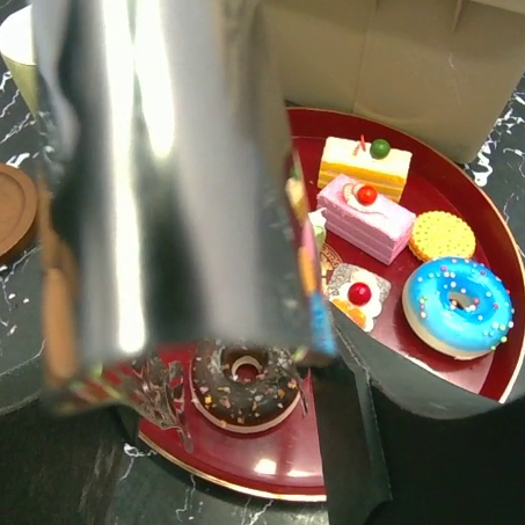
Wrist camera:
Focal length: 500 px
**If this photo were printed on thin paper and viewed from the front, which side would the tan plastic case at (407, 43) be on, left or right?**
Right

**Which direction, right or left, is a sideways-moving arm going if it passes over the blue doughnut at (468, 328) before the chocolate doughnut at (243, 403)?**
Left

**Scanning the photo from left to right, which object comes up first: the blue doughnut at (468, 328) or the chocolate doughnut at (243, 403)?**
The chocolate doughnut

